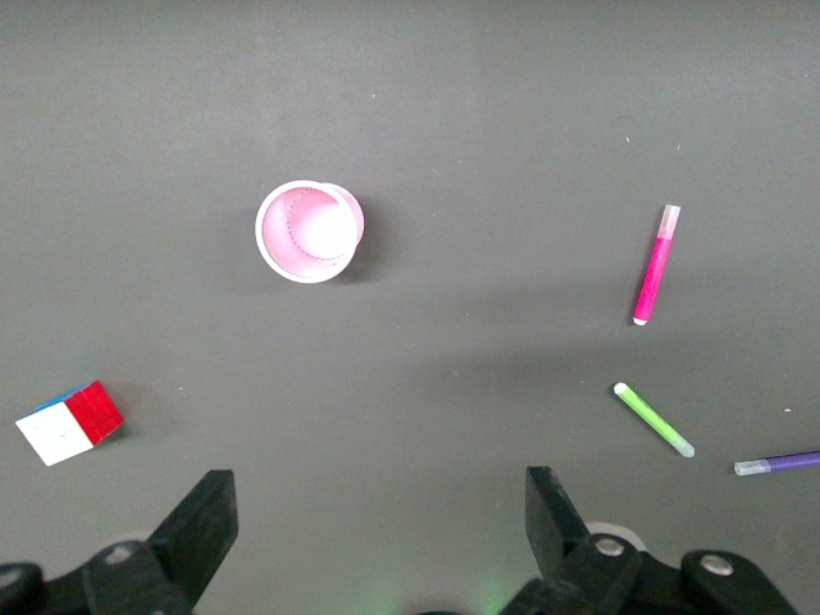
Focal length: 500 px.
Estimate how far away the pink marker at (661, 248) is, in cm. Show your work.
Real span ≈ 13.2 cm
Edge pixels: (639, 325), (674, 206)
Apparent span = sqrt((674 - 639)^2 + (325 - 206)^2) = 124 px
Distance = focal length * real span / apparent span = 500 * 13.2 / 124 = 53.2 cm
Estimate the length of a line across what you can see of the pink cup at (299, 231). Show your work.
Real span ≈ 9.3 cm
Edge pixels: (255, 231), (361, 231)
Apparent span = 361 - 255 = 106 px
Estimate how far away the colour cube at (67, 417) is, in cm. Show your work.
Real span ≈ 6.5 cm
Edge pixels: (55, 398), (87, 449)
Apparent span = sqrt((87 - 55)^2 + (449 - 398)^2) = 60 px
Distance = focal length * real span / apparent span = 500 * 6.5 / 60 = 54.2 cm
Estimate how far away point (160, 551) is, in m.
0.113
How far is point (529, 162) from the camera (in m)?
0.514
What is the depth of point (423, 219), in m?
0.529
